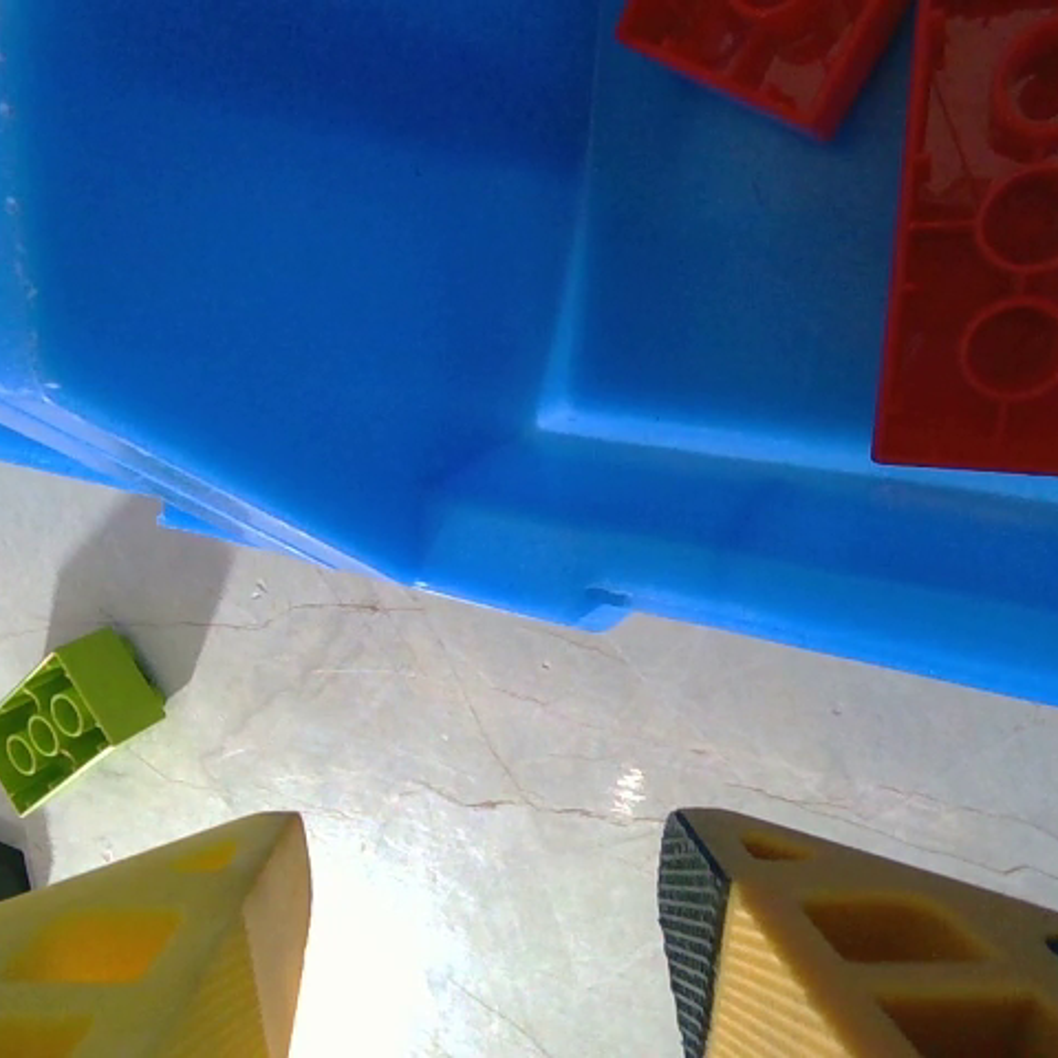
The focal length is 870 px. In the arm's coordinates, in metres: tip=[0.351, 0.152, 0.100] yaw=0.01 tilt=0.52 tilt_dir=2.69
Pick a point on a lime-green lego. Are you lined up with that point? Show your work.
Lime-green lego: pixel (89, 695)
Spot straight below the gripper: (689, 615)
Gap right in the picture ≈ -0.157 m
Gap up in the picture ≈ -0.040 m
Picture right, in the arm's axes = (cos(yaw), sin(yaw)) = (cos(0.01), sin(0.01)) = (1.000, 0.010)
Picture up, in the arm's axes = (-sin(yaw), cos(yaw)) = (-0.010, 1.000)
Move = gap right · picture right + gap up · picture up = -0.157 · (1.000, 0.010) + (-0.040) · (-0.010, 1.000) = (-0.157, -0.042) m
Goal = tip + move = (0.351, 0.152) + (-0.157, -0.042) = (0.194, 0.110) m
Distance to move = √((-0.157)² + (-0.042)²) = 0.163 m
Lined up (within 0.02 m)? 0.163 ≥ 0.02, so no
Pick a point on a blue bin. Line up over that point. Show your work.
Blue bin: pixel (435, 296)
Spot straight below the gripper: (689, 615)
Gap right in the picture ≈ -0.024 m
Gap up in the picture ≈ 0.060 m
Picture right, in the arm's axes = (cos(yaw), sin(yaw)) = (cos(0.01), sin(0.01)) = (1.000, 0.010)
Picture up, in the arm's axes = (-sin(yaw), cos(yaw)) = (-0.010, 1.000)
Move = gap right · picture right + gap up · picture up = -0.024 · (1.000, 0.010) + 0.060 · (-0.010, 1.000) = (-0.025, 0.060) m
Goal = tip + move = (0.351, 0.152) + (-0.025, 0.060) = (0.326, 0.212) m
Distance to move = √((-0.025)² + 0.060²) = 0.065 m
Lined up before moving (within 0.02 m)? 0.065 ≥ 0.02, so no
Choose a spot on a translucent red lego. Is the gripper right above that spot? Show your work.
Translucent red lego: pixel (794, 56)
Spot straight below the gripper: (689, 615)
Gap right in the picture ≈ 0.017 m
Gap up in the picture ≈ 0.092 m
Picture right, in the arm's axes = (cos(yaw), sin(yaw)) = (cos(0.01), sin(0.01)) = (1.000, 0.010)
Picture up, in the arm's axes = (-sin(yaw), cos(yaw)) = (-0.010, 1.000)
Move = gap right · picture right + gap up · picture up = 0.017 · (1.000, 0.010) + 0.092 · (-0.010, 1.000) = (0.016, 0.092) m
Goal = tip + move = (0.351, 0.152) + (0.016, 0.092) = (0.367, 0.244) m
Distance to move = √(0.016² + 0.092²) = 0.093 m
Lined up (within 0.02 m)? 0.093 ≥ 0.02, so no
